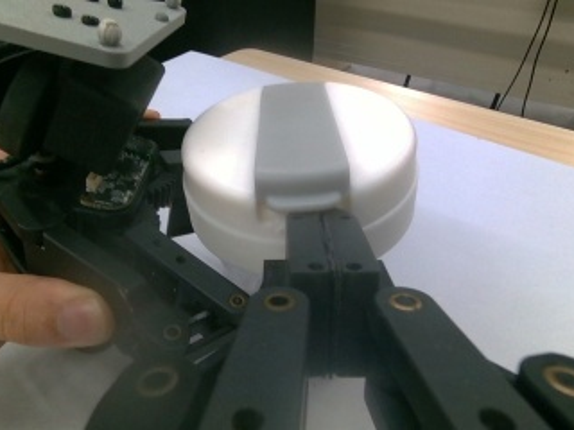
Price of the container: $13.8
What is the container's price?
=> The container's price is $13.8.
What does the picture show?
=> It shows a black gripper at the front of a round white container with a grey band, with a hand and another dark device to the left.
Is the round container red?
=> No, the round container is white.
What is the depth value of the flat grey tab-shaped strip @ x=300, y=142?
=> 100 millimeters
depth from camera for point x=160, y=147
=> 173 millimeters
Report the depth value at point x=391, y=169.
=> 94 millimeters
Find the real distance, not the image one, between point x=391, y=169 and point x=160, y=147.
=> 115 millimeters
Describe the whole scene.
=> A black gripper is closed at the front edge of a round white container with a grey band across its lid, on a white surface. At the left, part of a hand is visible beside another dark mechanical device with a circuit board and a grey plate above it. Behind are a light wooden edge, a pale wall and some dark cables.
